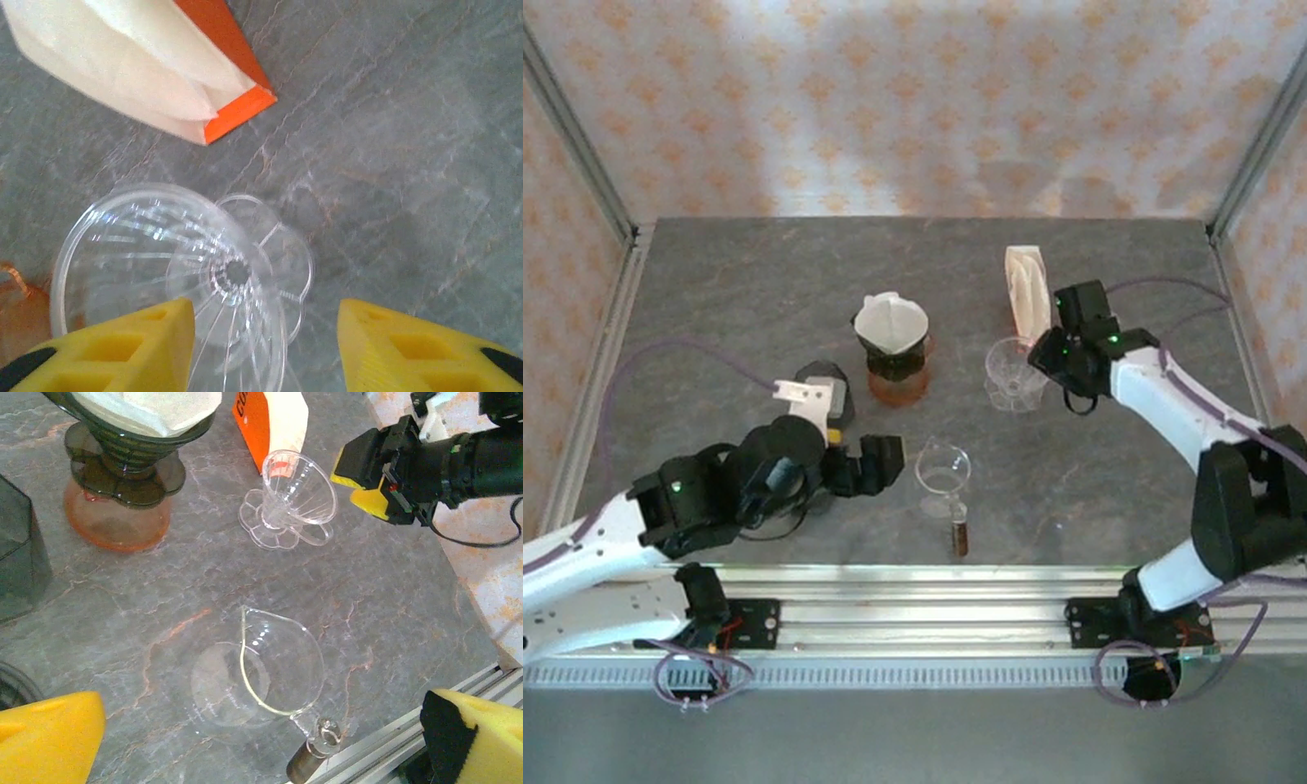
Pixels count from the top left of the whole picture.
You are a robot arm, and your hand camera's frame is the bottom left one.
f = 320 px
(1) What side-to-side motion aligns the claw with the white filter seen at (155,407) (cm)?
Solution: left: 6.5
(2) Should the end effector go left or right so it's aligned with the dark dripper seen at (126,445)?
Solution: left
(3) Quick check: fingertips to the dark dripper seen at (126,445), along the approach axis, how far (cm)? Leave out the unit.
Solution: 16.1
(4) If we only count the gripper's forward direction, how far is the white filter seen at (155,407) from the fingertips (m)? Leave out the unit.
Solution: 0.151
